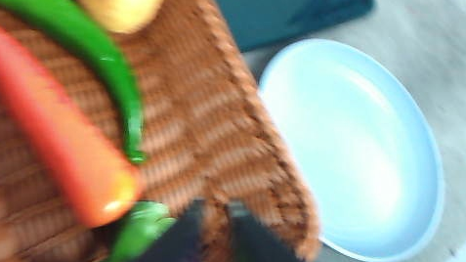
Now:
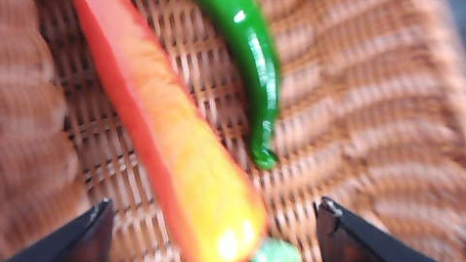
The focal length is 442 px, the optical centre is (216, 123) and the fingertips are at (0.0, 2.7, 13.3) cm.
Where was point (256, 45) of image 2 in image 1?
[123, 78]
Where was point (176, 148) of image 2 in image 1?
[73, 143]
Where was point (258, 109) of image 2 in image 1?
[130, 123]
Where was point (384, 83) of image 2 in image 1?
[210, 99]
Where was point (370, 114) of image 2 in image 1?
[206, 123]
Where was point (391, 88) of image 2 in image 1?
[214, 101]
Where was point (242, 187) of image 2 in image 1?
[123, 162]
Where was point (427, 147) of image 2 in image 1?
[241, 133]
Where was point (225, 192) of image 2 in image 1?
[111, 167]
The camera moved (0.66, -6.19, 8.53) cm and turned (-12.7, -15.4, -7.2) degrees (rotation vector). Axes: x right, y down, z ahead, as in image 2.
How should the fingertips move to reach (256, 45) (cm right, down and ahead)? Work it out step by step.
Match in image 1: (123, 78)
Lens distortion: small
Without the rotation = (123, 78) rotated by (12.7, 15.4, 7.2) degrees = (255, -28)
Shift in y = -28 - 45 = -73 px
Pixels from centre = -28 - 123 = -151 px
Depth = (focal length * move down - pixels from centre * move ahead) / shift = (442 * (-6.19) - (-151) * 8.53) / (-73) = (-2735.98 - (-1288.03)) / (-73) = -1447.95 / (-73) = 19.8 cm
Right of the camera = (x - centre x) * depth / focal length = (256 - 216) * 19.8 / 442 = 1.8 cm
Down from the camera = (y - centre y) * depth / focal length = (45 - 123) * 19.8 / 442 = -3.5 cm
Offset = (right, down, depth) - fingertips = (1.8, -3.5, 19.8) - (0.0, 2.7, 13.3) = (1.8, -6.2, 6.5) cm
Between the fingers? no
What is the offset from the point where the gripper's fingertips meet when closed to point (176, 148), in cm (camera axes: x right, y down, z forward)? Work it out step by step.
Match in image 1: (73, 143)
Lens distortion: small
Without the rotation = (73, 143) rotated by (12.7, 15.4, 7.2) degrees = (200, 35)
Shift in y = 35 - 148 = -113 px
Pixels from centre = 35 - 123 = -88 px
Depth = (focal length * move down - pixels from centre * move ahead) / shift = (442 * (-6.19) - (-88) * 8.53) / (-113) = (-2735.98 - (-750.64)) / (-113) = -1985.34 / (-113) = 17.6 cm
Right of the camera = (x - centre x) * depth / focal length = (176 - 216) * 17.6 / 442 = -1.6 cm
Down from the camera = (y - centre y) * depth / focal length = (148 - 123) * 17.6 / 442 = 1.0 cm
Offset = (right, down, depth) - fingertips = (-1.6, 1.0, 17.6) - (0.0, 2.7, 13.3) = (-1.6, -1.7, 4.3) cm
Between the fingers? no
